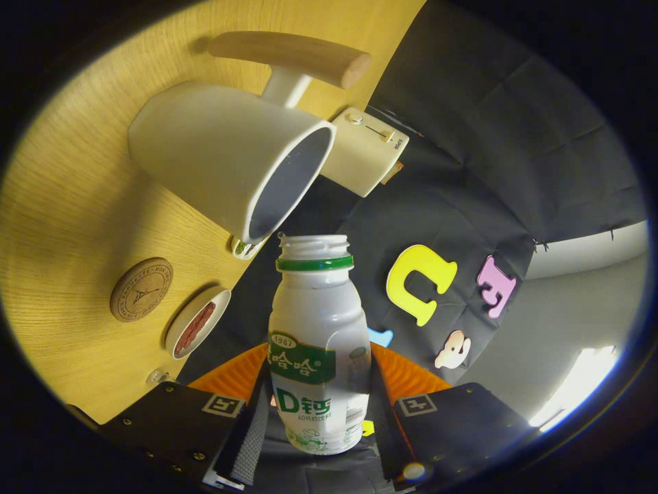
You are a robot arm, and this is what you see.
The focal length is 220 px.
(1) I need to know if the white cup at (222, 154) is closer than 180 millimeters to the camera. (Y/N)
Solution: Y
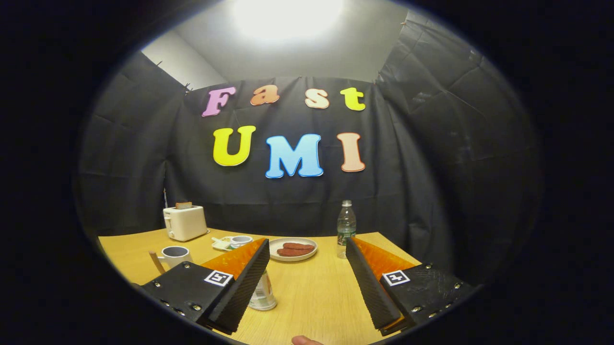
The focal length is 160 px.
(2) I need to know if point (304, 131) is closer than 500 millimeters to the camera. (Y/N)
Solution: N
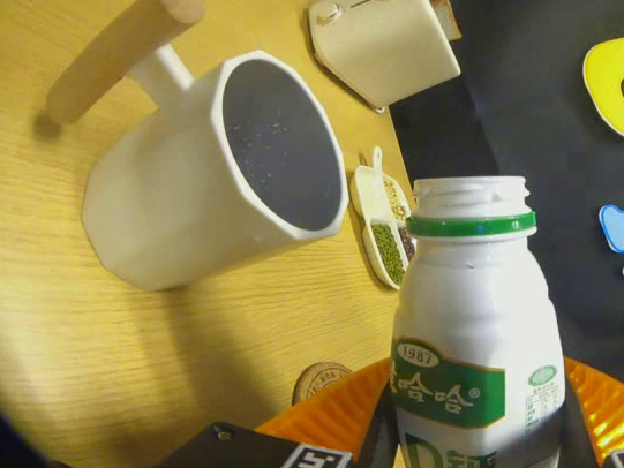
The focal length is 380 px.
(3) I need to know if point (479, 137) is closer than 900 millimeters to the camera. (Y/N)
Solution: Y
